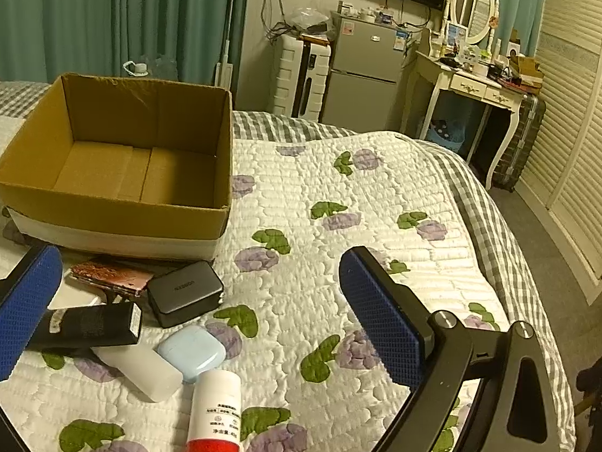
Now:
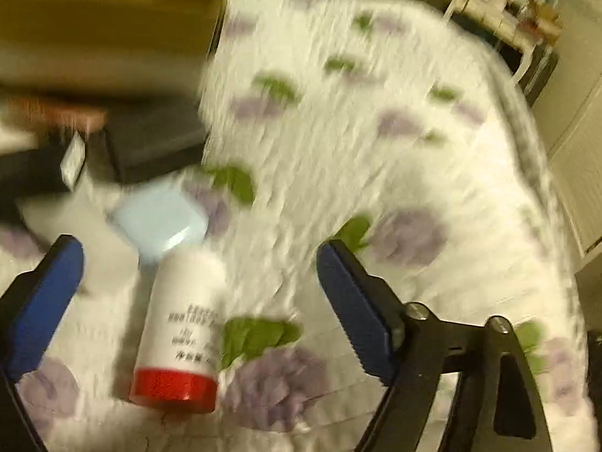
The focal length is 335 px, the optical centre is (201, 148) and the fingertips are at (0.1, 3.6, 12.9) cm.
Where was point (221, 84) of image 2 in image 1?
[229, 242]
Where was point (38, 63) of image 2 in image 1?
[91, 241]
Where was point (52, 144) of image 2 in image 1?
[110, 302]
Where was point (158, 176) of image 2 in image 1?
[188, 320]
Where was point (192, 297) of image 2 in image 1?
[220, 398]
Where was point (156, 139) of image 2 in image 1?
[186, 299]
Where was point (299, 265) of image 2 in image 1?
[289, 374]
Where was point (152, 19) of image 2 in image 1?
[178, 215]
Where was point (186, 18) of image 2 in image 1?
[204, 214]
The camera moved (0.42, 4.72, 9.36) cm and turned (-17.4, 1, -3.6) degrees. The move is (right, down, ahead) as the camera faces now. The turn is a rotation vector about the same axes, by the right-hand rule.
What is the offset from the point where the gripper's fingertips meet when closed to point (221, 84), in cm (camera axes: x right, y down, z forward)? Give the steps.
Same point in image 1: (229, 242)
Lens distortion: too large to triangulate
Estimated depth ≈ 28.3 cm
Right of the camera = (x - centre x) · depth / focal length = (221 - 201) · 28.3 / 335 = 1.7 cm
Down from the camera = (y - centre y) · depth / focal length = (84 - 148) · 28.3 / 335 = -5.4 cm
From the fingertips = (right, down, depth) - fingertips = (1.7, -5.4, 28.3) - (0.1, 3.6, 12.9) = (1.6, -9.0, 15.4) cm
Would closing now pinch that exact spot? no
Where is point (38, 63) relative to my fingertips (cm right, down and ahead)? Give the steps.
Same point in image 1: (91, 241)
Lens distortion: too large to triangulate
Estimated depth ≈ 20.7 cm
Right of the camera ≈ -11.4 cm
Down from the camera ≈ -5.9 cm
From the fingertips = (right, down, depth) - fingertips = (-11.4, -5.9, 20.7) - (0.1, 3.6, 12.9) = (-11.5, -9.5, 7.8) cm
Would closing now pinch that exact spot? no
